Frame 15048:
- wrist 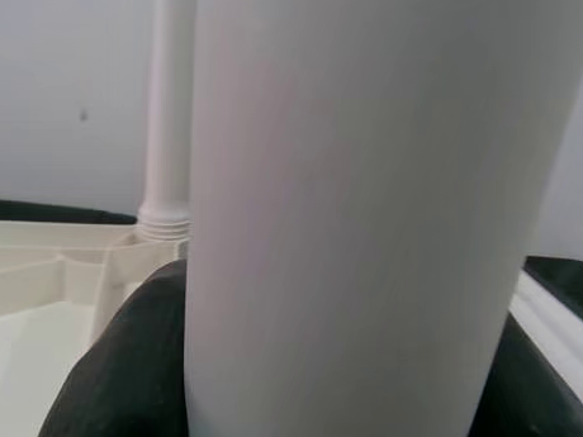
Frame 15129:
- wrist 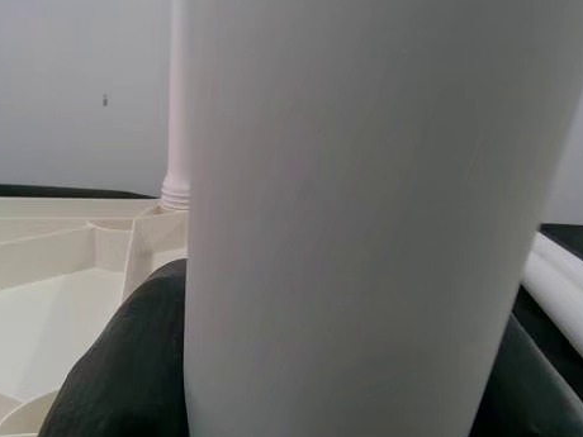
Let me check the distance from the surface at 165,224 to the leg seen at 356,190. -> 14.3 inches
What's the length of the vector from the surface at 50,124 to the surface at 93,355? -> 21.3 inches
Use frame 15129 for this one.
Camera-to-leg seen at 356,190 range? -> 2.2 inches
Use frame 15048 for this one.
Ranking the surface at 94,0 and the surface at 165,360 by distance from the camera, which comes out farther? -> the surface at 94,0
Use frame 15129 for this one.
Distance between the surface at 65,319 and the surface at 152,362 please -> 10.6 inches
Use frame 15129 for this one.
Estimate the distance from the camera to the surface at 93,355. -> 2.4 inches
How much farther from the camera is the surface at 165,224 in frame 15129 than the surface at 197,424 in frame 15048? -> 13.5 inches
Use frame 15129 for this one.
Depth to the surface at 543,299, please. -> 13.2 inches
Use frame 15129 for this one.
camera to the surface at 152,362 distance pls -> 2.4 inches
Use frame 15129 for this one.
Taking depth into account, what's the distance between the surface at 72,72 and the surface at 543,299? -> 18.8 inches
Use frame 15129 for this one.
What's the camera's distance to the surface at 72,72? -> 20.5 inches
